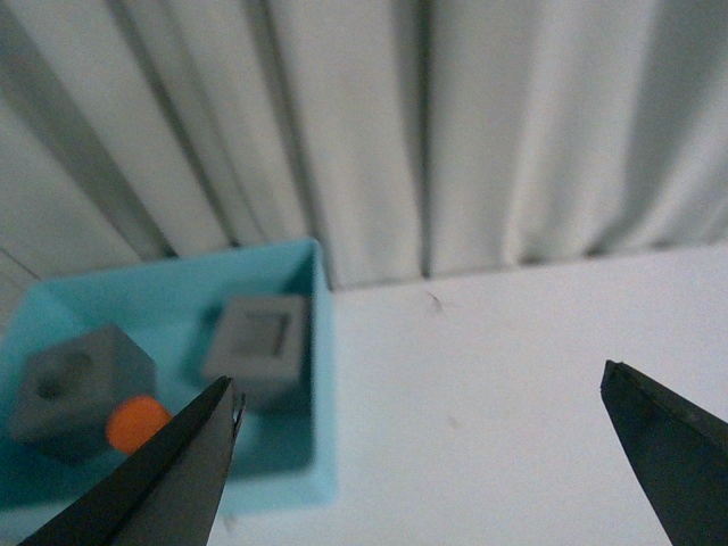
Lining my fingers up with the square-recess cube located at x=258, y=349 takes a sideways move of 10.3 cm left.
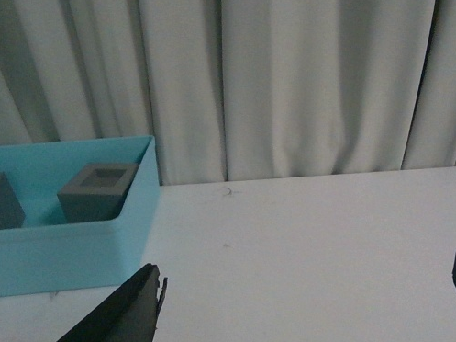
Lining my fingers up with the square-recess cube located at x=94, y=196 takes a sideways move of 23.1 cm left.
